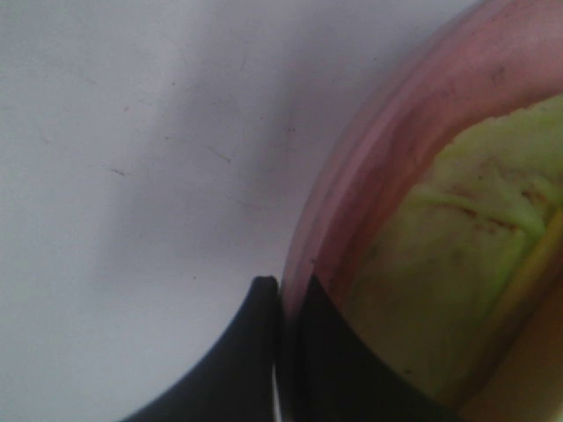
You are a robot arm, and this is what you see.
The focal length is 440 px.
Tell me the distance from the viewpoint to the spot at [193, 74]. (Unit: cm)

Looks like 18.1 cm.

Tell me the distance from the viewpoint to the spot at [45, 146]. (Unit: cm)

Looks like 17.0 cm.

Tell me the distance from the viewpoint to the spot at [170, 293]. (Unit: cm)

Looks like 19.6 cm.

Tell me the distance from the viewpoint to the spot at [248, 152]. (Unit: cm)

Looks like 19.3 cm.

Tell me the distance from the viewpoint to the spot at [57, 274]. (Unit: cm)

Looks like 18.1 cm.

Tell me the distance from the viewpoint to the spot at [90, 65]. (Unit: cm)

Looks like 16.9 cm.

